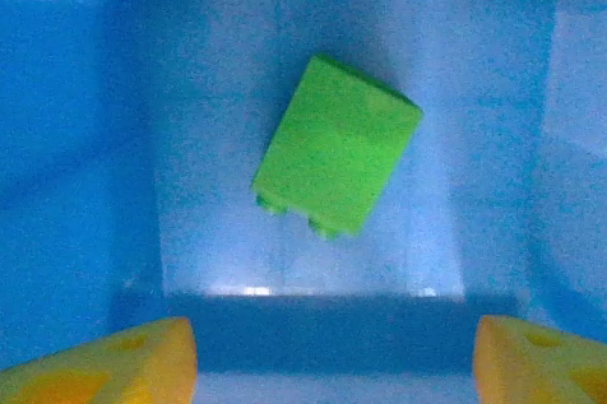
**How far forward must the end effector still travel before its fingertips draw even with the green brick? No need to be exact. Answer in a sentence.**
The fingertips would draw even with the green brick after a forward move of 5 cm.

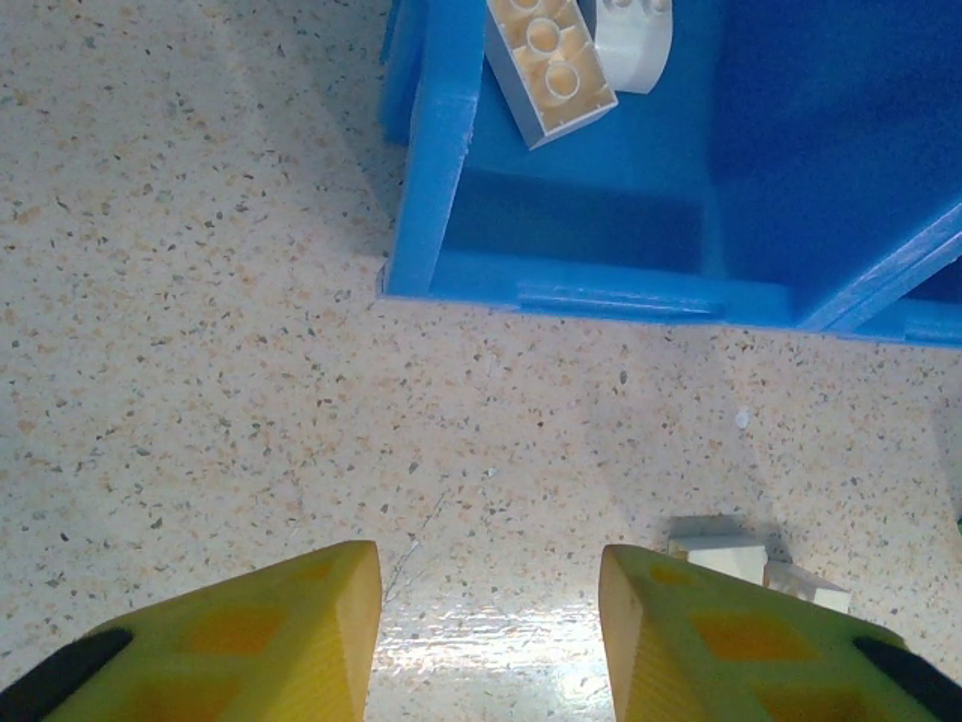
**How far forward must the end effector still travel before its fingertips draw even with the cream brick? No need to be exact. Answer in a sentence.**
The fingertips would draw even with the cream brick after a forward move of 17 cm.

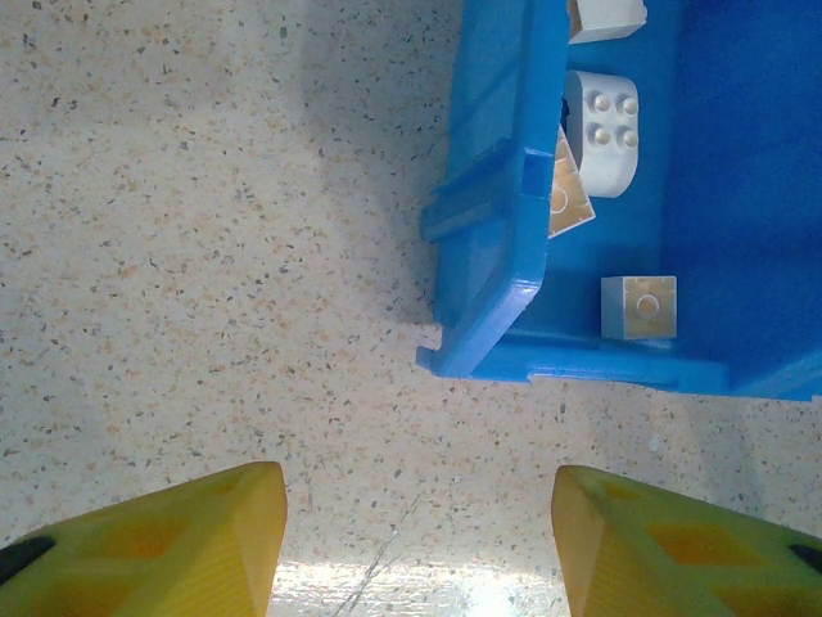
**How far forward must the end effector still travel before its fingertips draw even with the cream square brick @ (x=638, y=307)? No need to be exact. Answer in a sentence.**
The fingertips would draw even with the cream square brick @ (x=638, y=307) after a forward move of 16 cm.

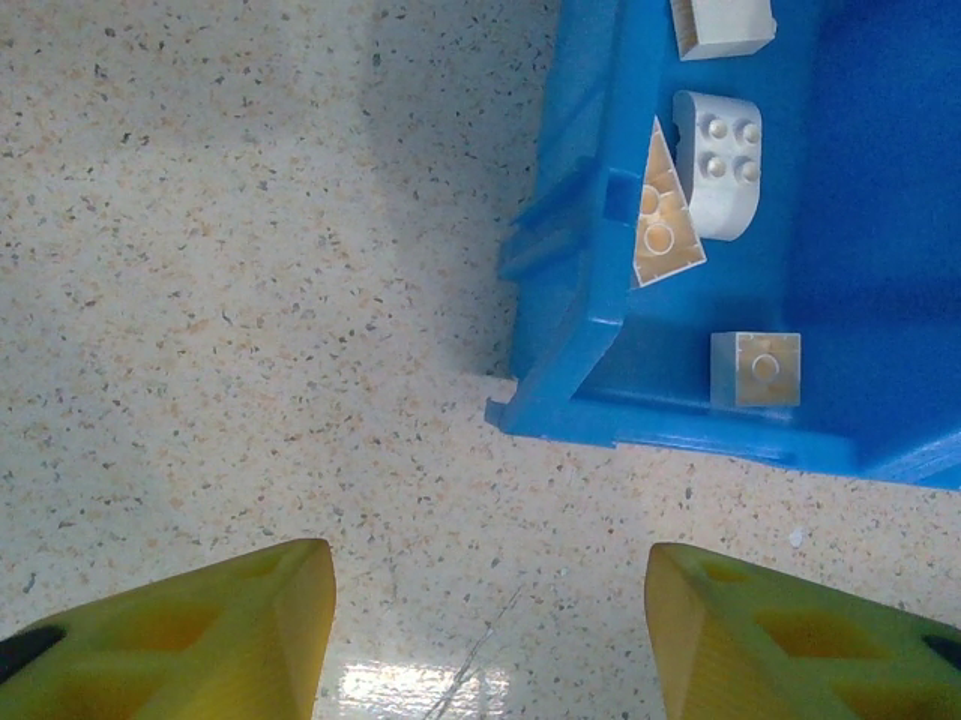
**How far forward must the end effector still travel before its fingertips draw even with the tray @ (x=578, y=321)? No need to be exact. Answer in a sentence.**
The fingertips would draw even with the tray @ (x=578, y=321) after a forward move of 6 cm.

